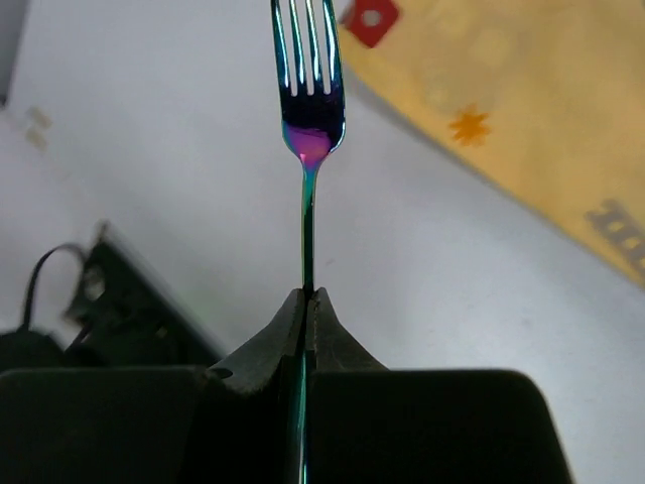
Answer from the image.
Q1. Which is closer: point (218, 225), point (396, 81)?
A1. point (396, 81)

Q2. What depth does the camera see point (375, 227) at (mm)? Leave out the unit.
A2. 232

Q3. Does the camera see point (90, 349) from a shorter distance than point (453, 63)? True or false?
A3. false

Q4. What's the distance from my viewpoint to point (590, 147) (mm)? Leave out the unit.
A4. 175

Q5. What depth does the camera see point (152, 101) at (mm)? Leave out the unit.
A5. 293

Q6. If you measured straight from point (152, 101) to point (218, 225) with a ruler, what would you get (mm)? Leave out the unit.
A6. 105

